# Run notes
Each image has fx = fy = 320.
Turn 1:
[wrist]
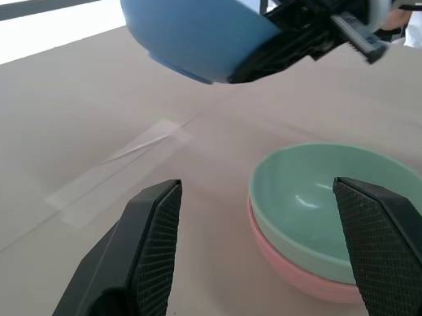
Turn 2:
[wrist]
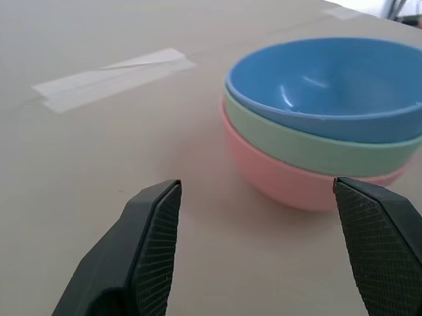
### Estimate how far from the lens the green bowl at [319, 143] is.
Approximately 0.162 metres

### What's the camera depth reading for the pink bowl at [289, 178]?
Approximately 0.180 metres

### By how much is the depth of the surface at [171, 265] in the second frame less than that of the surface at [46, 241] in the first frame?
0.199 metres

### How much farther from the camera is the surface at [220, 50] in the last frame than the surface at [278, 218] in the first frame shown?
0.165 metres

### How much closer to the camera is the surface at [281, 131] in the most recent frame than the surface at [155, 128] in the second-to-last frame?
0.246 metres

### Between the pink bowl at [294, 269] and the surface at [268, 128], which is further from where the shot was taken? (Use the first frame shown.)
The surface at [268, 128]

